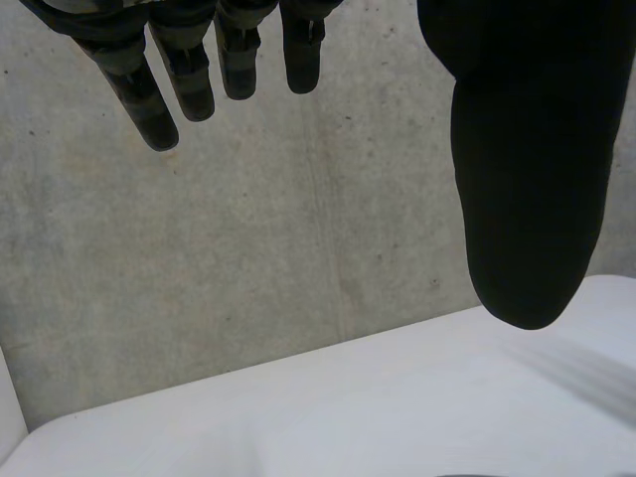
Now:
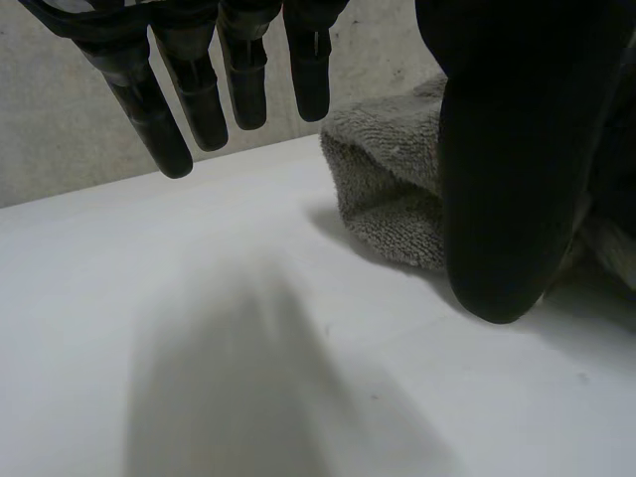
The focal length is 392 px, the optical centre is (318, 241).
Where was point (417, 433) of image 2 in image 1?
out of view
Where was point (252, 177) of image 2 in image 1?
[304, 405]
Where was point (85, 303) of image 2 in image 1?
out of view
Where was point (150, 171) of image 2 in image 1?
[215, 374]
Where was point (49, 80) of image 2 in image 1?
[146, 306]
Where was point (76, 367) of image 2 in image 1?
out of view
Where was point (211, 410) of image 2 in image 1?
out of view
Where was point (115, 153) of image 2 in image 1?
[188, 360]
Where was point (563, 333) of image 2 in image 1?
out of view
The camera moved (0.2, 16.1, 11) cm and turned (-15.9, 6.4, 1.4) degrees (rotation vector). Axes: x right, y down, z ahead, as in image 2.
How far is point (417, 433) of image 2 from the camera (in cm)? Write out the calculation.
Match in image 1: out of view, so can't triangulate
Estimated depth ≈ 14.4 cm
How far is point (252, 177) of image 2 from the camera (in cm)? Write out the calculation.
Match in image 1: (304, 405)
Lens distortion: small
Corrected for the turn = (304, 405) rotated by (15.9, -6.4, -1.4) degrees = (265, 289)
Shift in y = 289 - 177 = 112 px
Pixels from centre = 289 - 241 = 48 px
Depth = (focal length · move down - pixels from centre · move ahead) / shift = (392 · 16.1 - 48 · 11) / 112 = (6311.2 - 528) / 112 = 5783.2 / 112 = 51.6 cm
